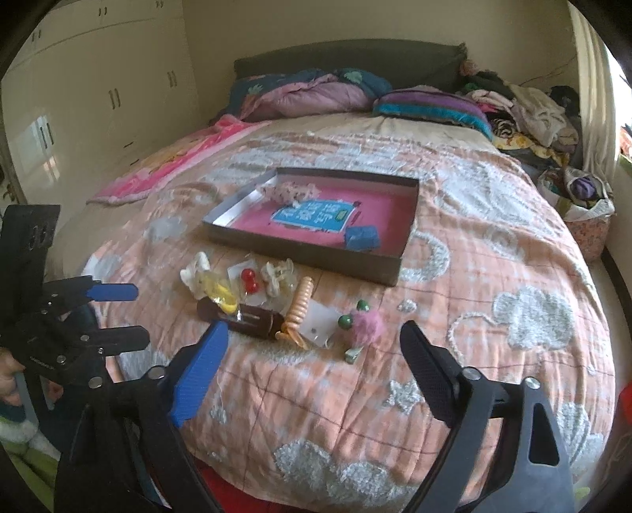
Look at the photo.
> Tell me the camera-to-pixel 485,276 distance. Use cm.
about 24.8 cm
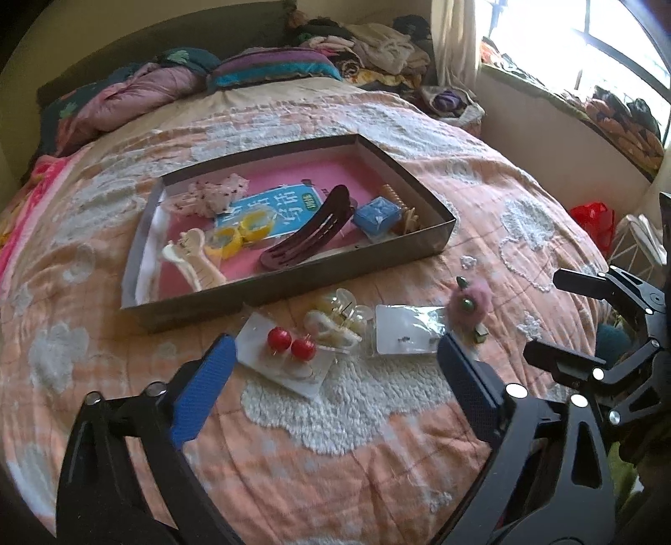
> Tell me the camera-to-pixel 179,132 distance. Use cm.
about 47.1 cm
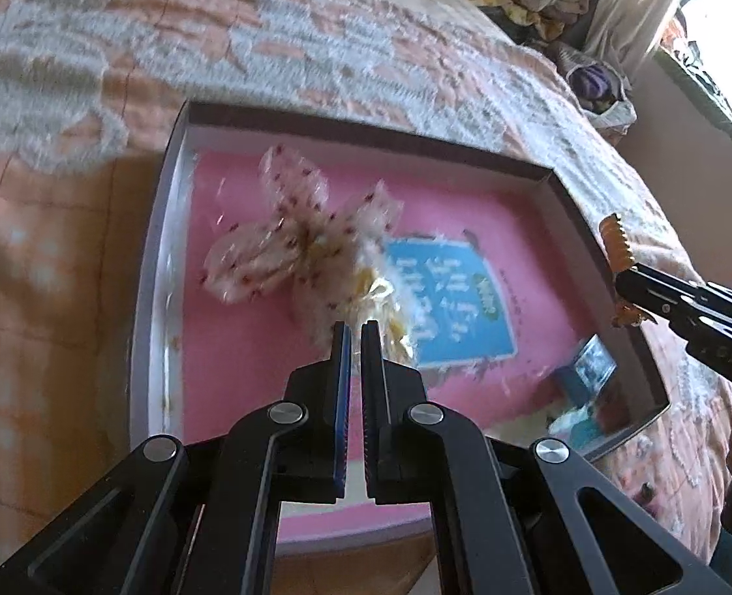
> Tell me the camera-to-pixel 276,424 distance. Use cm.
about 7.9 cm
